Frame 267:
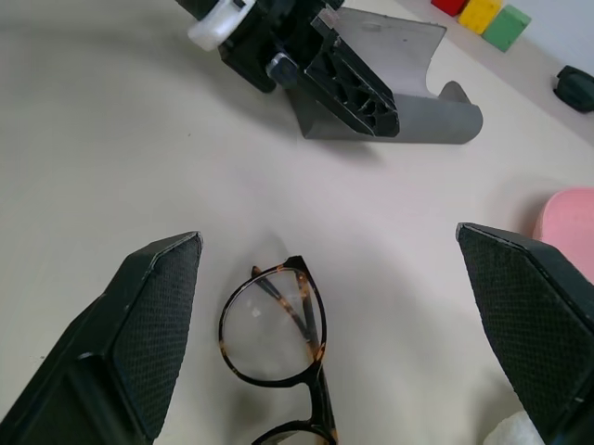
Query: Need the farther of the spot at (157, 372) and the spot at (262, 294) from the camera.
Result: spot at (262, 294)
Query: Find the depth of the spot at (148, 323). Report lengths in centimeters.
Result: 6.7
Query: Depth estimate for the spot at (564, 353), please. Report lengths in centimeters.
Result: 6.2
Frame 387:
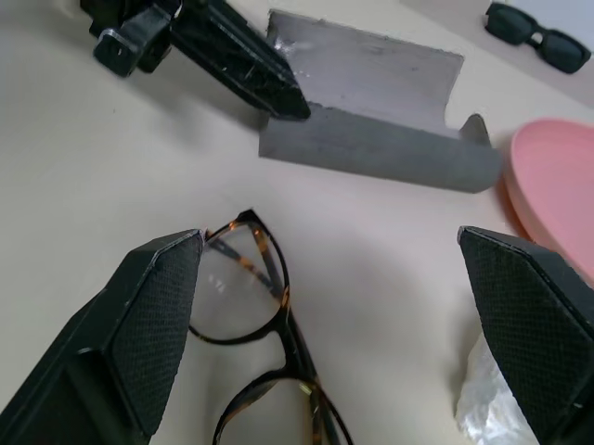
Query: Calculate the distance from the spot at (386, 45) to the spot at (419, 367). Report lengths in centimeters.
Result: 21.1
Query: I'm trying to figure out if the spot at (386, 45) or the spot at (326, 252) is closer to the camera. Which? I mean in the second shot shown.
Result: spot at (326, 252)
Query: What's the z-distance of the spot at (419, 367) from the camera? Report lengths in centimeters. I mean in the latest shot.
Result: 16.1
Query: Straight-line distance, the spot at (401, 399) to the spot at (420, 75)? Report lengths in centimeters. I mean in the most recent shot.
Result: 22.2
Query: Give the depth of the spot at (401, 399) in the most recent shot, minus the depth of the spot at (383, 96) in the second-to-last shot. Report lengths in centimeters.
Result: -5.2
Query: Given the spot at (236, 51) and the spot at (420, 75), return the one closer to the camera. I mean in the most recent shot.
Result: spot at (236, 51)
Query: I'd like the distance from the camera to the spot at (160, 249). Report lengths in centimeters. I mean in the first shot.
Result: 7.8
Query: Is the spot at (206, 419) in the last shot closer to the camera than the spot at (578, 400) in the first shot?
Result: No.
